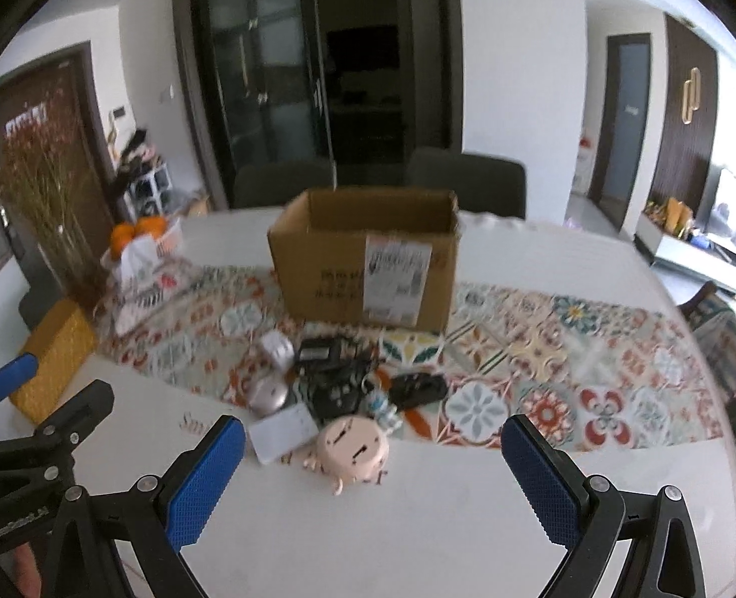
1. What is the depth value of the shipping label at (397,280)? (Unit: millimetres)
Approximately 382 millimetres.
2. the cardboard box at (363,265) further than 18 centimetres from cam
Yes.
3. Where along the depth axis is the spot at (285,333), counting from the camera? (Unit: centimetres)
Approximately 45 centimetres.
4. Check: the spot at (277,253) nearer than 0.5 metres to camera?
Yes.
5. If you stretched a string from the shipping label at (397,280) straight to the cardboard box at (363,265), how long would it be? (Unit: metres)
Approximately 0.05 metres.
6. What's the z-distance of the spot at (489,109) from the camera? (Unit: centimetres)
Approximately 118 centimetres.
